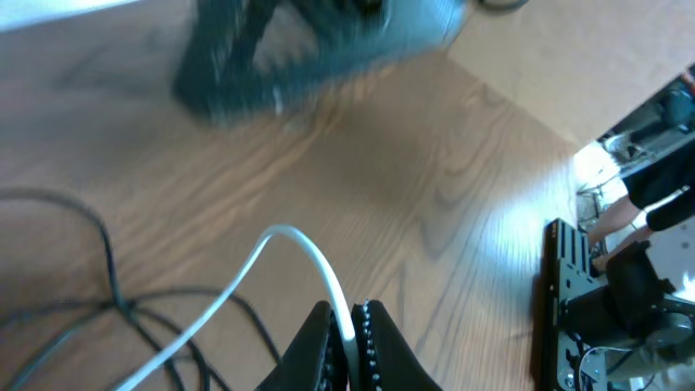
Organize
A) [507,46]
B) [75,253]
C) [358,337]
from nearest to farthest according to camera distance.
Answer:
1. [358,337]
2. [75,253]
3. [507,46]

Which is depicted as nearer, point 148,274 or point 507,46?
point 148,274

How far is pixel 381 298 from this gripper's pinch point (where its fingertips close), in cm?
30.7

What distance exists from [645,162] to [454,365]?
211.6 centimetres

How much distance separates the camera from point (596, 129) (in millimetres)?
818

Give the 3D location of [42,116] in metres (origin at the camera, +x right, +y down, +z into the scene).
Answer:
(-0.314, -0.081, 0.356)

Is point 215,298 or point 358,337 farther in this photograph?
point 215,298

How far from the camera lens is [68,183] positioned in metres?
0.328

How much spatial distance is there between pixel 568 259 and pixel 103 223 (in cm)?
60.0

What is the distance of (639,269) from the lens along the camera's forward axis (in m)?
0.357

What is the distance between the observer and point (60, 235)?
29.9 cm

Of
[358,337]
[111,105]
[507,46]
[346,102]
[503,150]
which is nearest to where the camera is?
[358,337]

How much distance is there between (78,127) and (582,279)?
664 millimetres

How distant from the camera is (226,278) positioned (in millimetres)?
334

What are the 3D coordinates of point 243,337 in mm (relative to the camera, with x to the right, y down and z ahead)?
(-94, 125, 310)

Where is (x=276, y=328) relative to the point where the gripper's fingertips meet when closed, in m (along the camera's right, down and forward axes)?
(-0.067, 0.089, 0.230)

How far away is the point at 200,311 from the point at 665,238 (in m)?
0.444

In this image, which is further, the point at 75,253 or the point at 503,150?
the point at 503,150

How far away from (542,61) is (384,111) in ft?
1.436

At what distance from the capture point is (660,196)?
5.640ft

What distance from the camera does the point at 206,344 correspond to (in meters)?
0.295

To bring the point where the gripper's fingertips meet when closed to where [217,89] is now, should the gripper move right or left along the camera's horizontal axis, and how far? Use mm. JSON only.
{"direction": "left", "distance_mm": 37}

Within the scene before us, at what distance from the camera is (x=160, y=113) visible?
41.9 centimetres

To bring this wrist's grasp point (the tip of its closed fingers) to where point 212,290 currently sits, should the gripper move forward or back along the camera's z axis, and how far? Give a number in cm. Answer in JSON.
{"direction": "forward", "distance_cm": 22.7}

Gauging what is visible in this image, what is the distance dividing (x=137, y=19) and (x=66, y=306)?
419mm

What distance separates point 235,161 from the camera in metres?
0.420

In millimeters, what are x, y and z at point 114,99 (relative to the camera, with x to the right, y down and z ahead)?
(-272, -112, 404)
